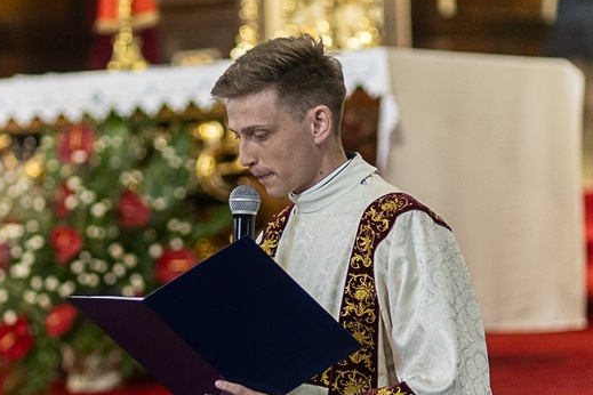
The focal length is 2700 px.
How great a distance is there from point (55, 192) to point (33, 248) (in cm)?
24

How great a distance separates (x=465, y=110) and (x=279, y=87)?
15.1 feet

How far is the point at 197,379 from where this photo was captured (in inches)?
150

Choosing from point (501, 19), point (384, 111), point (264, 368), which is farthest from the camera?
point (501, 19)

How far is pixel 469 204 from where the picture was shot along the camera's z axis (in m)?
8.22

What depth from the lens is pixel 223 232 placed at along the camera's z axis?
8908 millimetres

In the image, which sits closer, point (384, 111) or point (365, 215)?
point (365, 215)

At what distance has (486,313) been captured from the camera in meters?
8.33

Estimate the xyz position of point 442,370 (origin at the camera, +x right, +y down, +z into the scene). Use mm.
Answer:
(197, 233, 3633)

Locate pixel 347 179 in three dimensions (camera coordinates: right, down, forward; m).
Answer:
(0.07, -0.03, 3.93)

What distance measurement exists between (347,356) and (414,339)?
0.43 feet

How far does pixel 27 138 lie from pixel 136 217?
6.02ft

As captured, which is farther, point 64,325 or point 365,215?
point 64,325

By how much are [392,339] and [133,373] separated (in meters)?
5.12

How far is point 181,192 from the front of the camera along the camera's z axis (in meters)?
8.54

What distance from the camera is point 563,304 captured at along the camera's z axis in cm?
859

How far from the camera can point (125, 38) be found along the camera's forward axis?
10388 mm

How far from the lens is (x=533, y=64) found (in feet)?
28.2

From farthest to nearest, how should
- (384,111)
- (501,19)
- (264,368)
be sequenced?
(501,19), (384,111), (264,368)

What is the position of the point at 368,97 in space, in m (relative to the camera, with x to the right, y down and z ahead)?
(0.22, -0.31, 8.32)

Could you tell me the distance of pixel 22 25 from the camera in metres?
16.9

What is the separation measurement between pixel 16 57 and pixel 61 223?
8446 millimetres

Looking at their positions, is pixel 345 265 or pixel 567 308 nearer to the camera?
pixel 345 265
